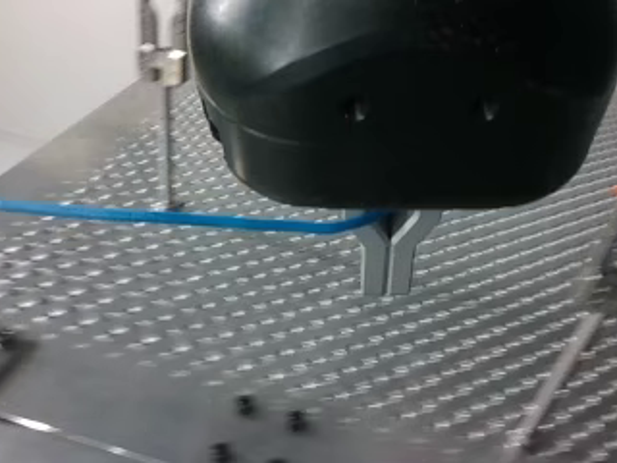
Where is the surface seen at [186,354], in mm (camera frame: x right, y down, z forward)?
(-72, 73, 351)

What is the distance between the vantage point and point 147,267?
1.339 feet

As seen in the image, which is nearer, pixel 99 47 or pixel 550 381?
pixel 550 381

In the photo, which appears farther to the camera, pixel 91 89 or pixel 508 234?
pixel 91 89

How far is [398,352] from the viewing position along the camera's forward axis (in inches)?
14.72

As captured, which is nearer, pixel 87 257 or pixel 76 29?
pixel 87 257

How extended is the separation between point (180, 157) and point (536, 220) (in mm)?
323

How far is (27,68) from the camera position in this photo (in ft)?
5.420

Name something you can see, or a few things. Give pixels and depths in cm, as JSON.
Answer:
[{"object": "perforated table", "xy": [218, 319], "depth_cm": 37.8}]

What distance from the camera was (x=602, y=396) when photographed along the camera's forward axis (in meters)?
0.359

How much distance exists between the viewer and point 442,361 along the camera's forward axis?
367 mm

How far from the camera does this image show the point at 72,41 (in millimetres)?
1566

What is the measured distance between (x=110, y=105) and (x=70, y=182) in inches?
5.54

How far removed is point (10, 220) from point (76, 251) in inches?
2.33

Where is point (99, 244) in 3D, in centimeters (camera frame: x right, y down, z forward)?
(-14.6, 0.9, 42.2)

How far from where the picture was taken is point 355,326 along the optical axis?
386 mm

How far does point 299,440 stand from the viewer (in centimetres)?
31.1

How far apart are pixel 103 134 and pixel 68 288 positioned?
205 millimetres
